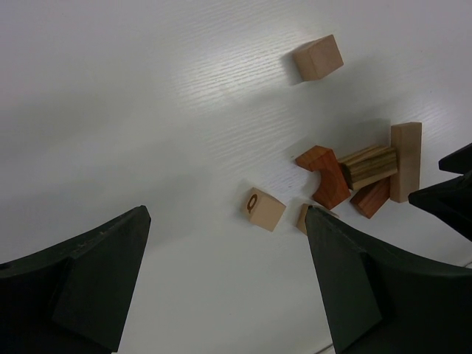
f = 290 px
**In the real world, how wide is the light tan wooden block located at (262, 209)?**
1.5in

**Before I pick it up, is the tan cube located at (318, 58) wider than 2.6in? Yes or no?**
no

**Tell me the distance from the viewpoint to the reddish-brown arch block located at (333, 192).**
12.0in

**Find the real distance, not the image one, between the reddish-brown arch block located at (333, 192) and the tan cube located at (318, 58).**
5.3in

